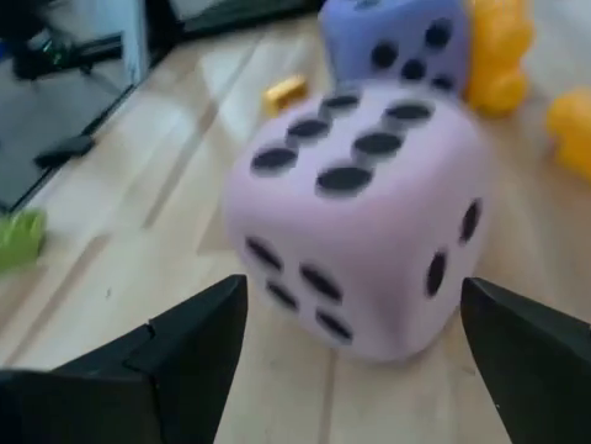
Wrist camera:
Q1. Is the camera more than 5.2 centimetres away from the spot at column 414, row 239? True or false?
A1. true

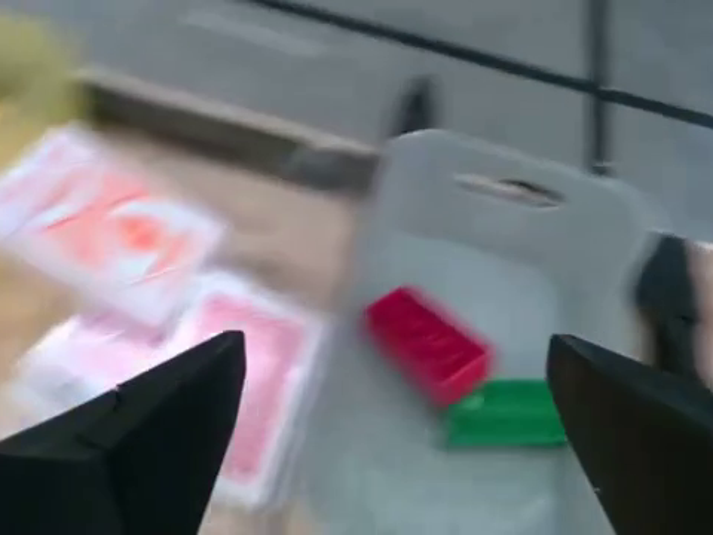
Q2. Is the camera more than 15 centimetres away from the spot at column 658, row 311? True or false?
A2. true

